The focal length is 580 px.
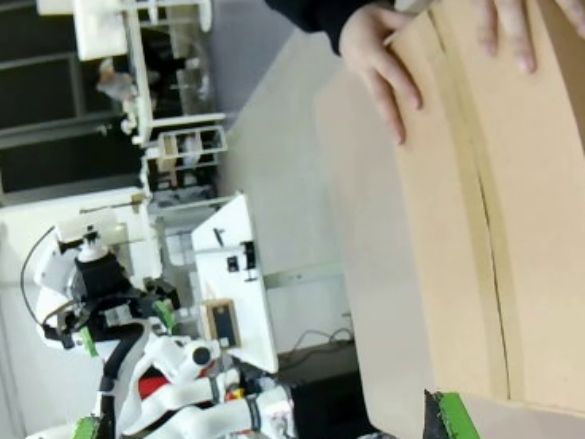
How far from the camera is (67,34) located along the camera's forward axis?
508.1cm

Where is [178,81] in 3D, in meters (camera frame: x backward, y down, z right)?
(-4.547, -1.129, -0.905)

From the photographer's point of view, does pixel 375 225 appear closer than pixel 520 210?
No

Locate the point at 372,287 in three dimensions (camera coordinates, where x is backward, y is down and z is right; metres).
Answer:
(-0.914, 0.106, 0.129)

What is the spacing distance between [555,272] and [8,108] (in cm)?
545.8

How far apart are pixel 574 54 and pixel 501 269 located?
0.187m

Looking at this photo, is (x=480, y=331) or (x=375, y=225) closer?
(x=480, y=331)

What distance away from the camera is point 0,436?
4.266 m

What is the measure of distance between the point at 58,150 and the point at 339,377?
4.086 metres

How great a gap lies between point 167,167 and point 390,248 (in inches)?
157.00

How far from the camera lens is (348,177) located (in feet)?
3.165

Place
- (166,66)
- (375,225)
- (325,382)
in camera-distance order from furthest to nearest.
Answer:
(166,66)
(325,382)
(375,225)

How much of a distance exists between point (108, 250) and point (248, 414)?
4.794ft

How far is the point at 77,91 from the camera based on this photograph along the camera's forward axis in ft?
16.815

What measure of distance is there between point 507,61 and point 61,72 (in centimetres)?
537.7

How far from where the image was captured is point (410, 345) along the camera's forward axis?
2.645 feet

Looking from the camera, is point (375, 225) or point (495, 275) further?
point (375, 225)

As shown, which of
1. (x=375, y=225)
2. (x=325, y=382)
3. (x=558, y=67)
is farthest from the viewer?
(x=325, y=382)

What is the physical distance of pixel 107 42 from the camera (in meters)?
3.970

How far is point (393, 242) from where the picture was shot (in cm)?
83.6

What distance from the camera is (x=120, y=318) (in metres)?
0.693

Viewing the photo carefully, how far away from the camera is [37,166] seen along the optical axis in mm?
5024

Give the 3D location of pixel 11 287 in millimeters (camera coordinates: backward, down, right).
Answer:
(-4924, 590, -2615)
